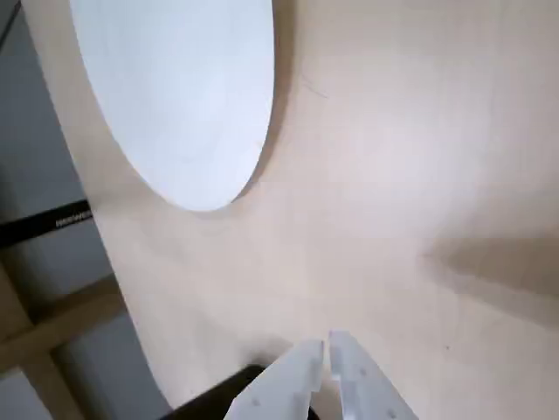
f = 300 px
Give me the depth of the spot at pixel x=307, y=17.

10.1 centimeters

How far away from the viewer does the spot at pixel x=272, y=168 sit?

13.4 centimeters

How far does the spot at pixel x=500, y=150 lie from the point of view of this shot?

8.1 centimeters

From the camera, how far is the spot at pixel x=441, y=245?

10.1 centimeters

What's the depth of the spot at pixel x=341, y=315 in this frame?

14.3 centimeters

